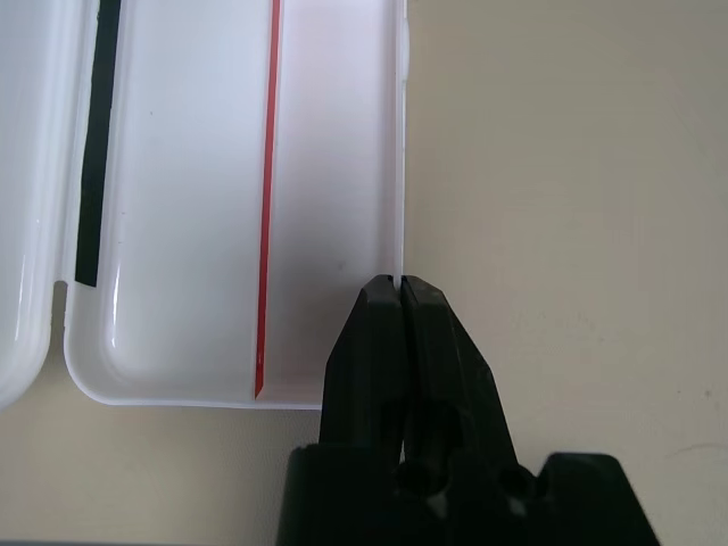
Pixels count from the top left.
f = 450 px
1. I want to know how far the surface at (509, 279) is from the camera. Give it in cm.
12.7cm.
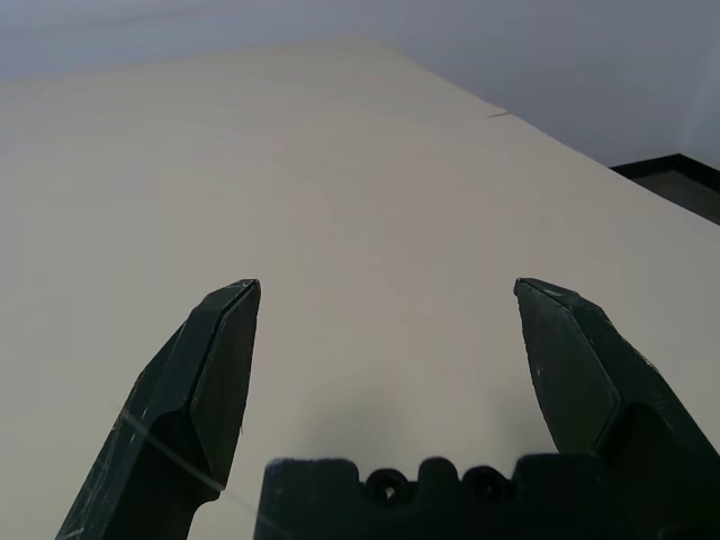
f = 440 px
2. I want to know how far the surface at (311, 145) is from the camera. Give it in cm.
46.3cm.
